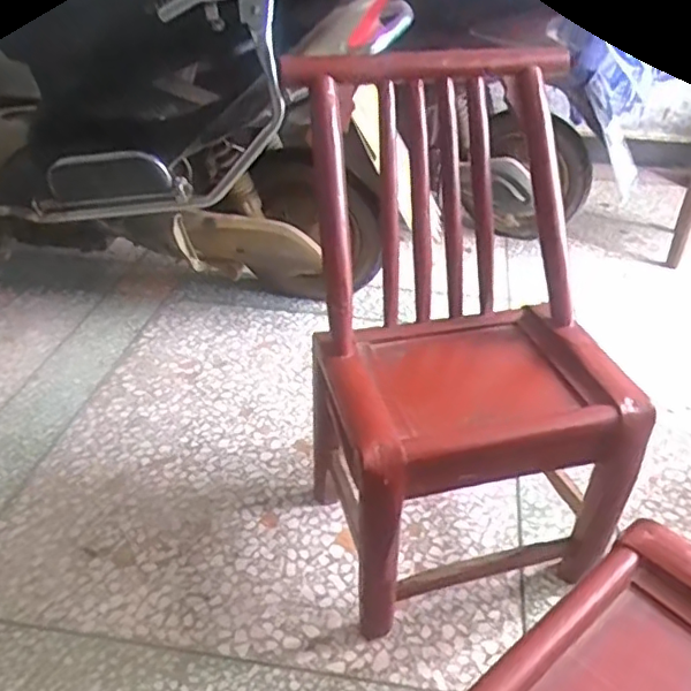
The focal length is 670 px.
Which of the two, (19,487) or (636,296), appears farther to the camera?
(636,296)

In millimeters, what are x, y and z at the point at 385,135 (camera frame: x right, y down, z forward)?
(53, -283, 902)

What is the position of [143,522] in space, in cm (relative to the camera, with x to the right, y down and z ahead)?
(-31.5, 27.6, 104.7)

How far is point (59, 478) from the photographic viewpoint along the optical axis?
111.5 cm

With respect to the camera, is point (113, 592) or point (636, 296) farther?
point (636, 296)

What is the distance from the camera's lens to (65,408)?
1.264 metres

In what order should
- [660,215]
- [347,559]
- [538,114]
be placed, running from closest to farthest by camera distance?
[538,114] < [347,559] < [660,215]

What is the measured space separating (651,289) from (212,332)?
109.5 cm

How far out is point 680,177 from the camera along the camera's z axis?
2253 mm

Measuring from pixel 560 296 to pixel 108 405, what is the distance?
0.849 metres

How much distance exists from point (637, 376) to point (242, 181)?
0.887 meters

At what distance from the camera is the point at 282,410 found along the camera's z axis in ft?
4.214

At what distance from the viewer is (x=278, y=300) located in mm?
1624

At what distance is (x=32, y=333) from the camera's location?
144.0 centimetres

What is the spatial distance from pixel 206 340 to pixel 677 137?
5.910 ft

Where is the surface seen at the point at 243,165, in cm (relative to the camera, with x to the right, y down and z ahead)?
(-19.7, -34.8, 129.6)

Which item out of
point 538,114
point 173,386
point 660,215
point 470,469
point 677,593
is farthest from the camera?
point 660,215

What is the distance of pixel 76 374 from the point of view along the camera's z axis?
1.358 metres

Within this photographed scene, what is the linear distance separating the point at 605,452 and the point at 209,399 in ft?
2.508

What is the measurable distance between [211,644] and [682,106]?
2174 mm

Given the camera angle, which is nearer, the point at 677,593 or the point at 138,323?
the point at 677,593

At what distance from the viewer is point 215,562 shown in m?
1.006

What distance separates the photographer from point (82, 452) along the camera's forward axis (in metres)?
1.174
